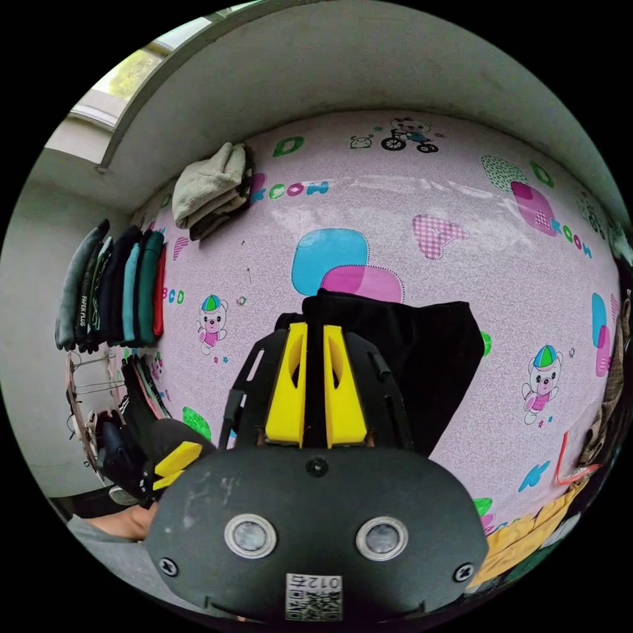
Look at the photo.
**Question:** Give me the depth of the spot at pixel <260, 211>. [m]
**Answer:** 0.38

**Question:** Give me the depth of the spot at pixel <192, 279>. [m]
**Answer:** 0.44

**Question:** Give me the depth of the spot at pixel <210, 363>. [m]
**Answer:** 0.40

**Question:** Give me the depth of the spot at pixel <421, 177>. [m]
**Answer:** 0.26

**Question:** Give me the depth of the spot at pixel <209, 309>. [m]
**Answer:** 0.41

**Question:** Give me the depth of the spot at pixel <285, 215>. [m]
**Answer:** 0.35

